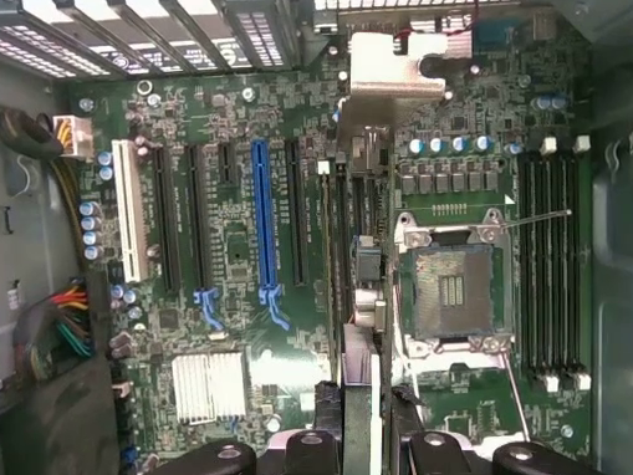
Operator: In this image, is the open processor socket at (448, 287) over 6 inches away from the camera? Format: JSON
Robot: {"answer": true}
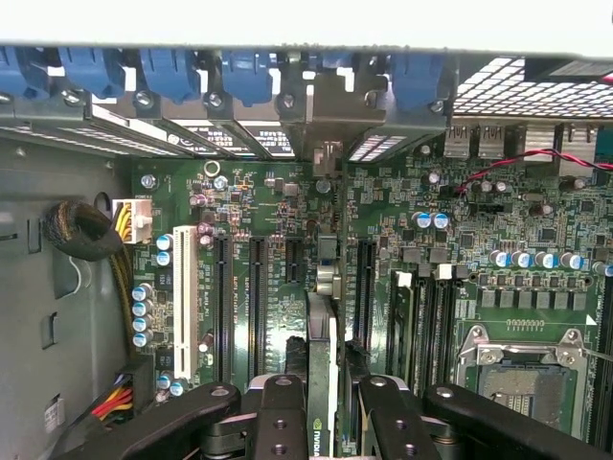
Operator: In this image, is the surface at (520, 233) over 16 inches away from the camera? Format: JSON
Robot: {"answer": false}
